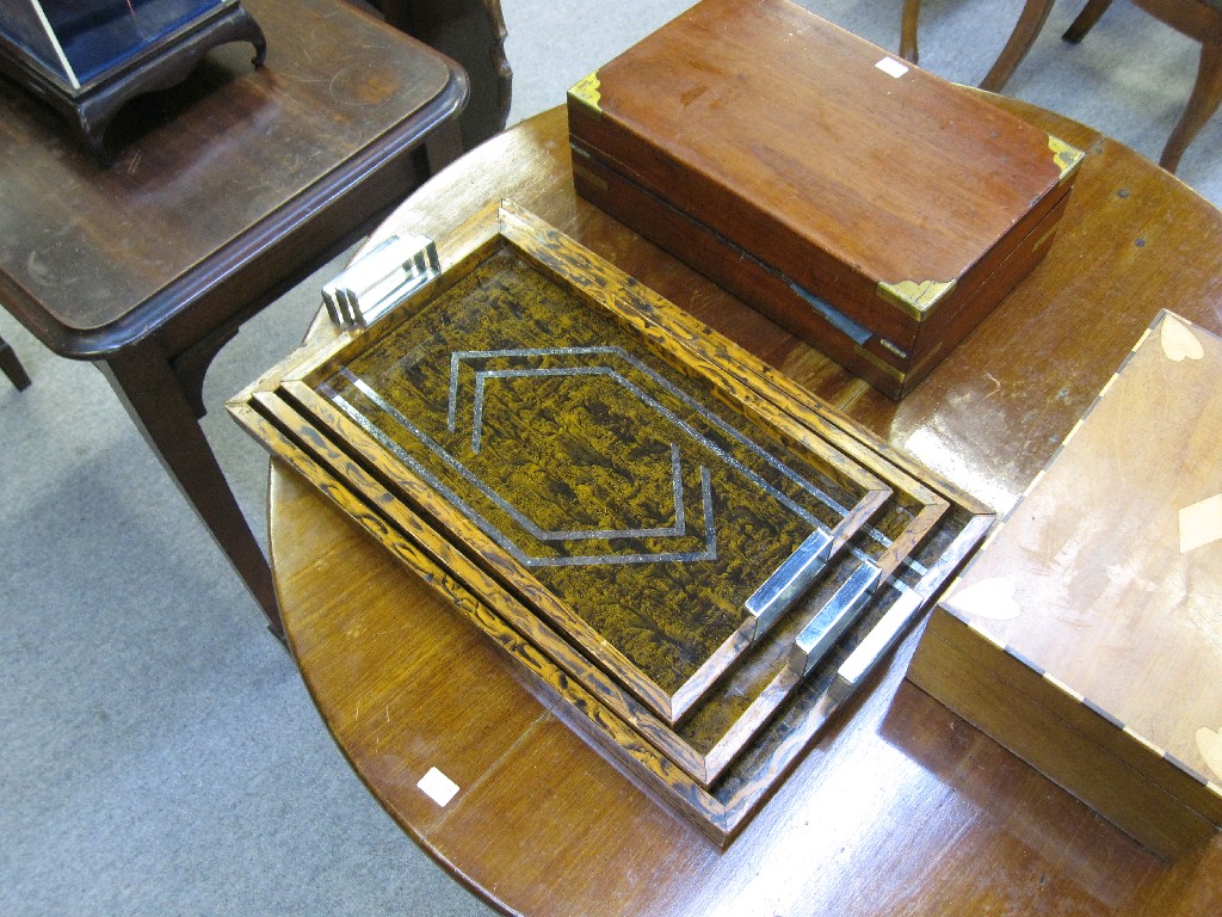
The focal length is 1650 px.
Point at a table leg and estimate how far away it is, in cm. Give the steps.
Location: (191, 461)
Opposite edges: (128, 354), (282, 638)
Size in the image = sqrt((282 - 128)^2 + (638 - 354)^2) = 323 px
Physical size ≈ 26.9 cm
Distance from the camera = focal length * physical size / size in the image = 1650 * 26.9 / 323 = 137.4 cm
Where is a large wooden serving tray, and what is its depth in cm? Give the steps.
Location: (621, 503)
Opposite edges: (352, 332), (871, 662)
Size in the image = sqrt((871 - 352)^2 + (662 - 332)^2) = 615 px
Physical size ≈ 45.4 cm
Distance from the camera = focal length * physical size / size in the image = 1650 * 45.4 / 615 = 121.8 cm
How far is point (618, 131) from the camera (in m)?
1.32
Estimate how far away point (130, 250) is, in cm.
129.3
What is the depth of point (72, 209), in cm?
132.2
